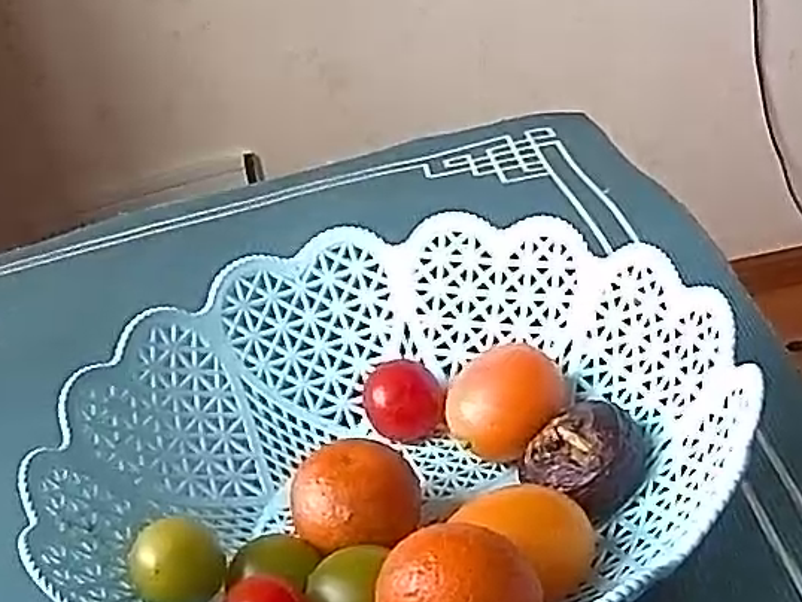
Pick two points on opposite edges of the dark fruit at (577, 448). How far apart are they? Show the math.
True size ≈ 3.3 cm
Opposite edges: (541, 428), (638, 483)
Size in pixels = sqrt((638 - 541)^2 + (483 - 428)^2) = 112 px
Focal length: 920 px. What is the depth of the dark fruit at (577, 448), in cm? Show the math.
Distance from the camera = focal length * true size / size in pixels = 920 * 3.3 / 112 = 27.1 cm
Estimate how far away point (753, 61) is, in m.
1.582
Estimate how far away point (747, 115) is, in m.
1.634
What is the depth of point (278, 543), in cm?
25.3
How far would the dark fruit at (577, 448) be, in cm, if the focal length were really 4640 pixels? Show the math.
Distance from the camera = focal length * true size / size in pixels = 4640 * 3.3 / 112 = 136.7 cm
